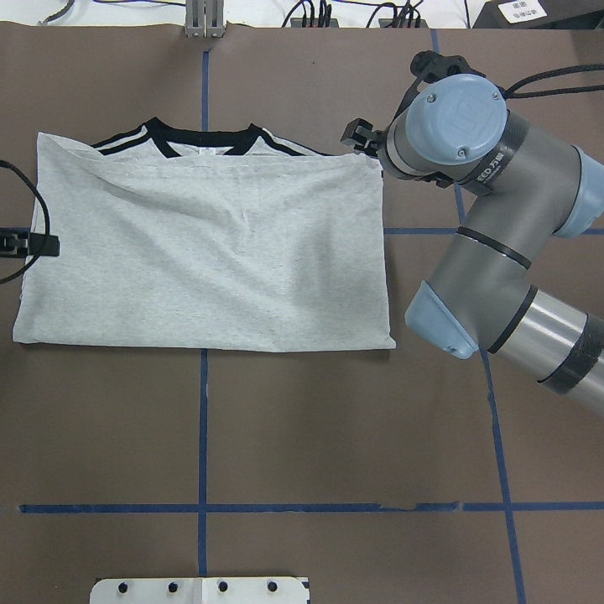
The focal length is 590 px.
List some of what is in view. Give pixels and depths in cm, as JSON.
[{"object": "aluminium frame post", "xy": [203, 18], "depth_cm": 99.1}]
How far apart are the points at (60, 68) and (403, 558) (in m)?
0.925
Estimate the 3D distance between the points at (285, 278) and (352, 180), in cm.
19.6
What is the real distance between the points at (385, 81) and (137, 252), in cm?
52.2
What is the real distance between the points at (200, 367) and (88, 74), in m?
0.548
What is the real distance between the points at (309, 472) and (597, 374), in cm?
37.3
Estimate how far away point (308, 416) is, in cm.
79.9
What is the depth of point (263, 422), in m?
0.796
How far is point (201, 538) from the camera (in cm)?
74.1
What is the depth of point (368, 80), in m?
1.002
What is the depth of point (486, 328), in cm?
54.5
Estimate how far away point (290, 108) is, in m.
0.980
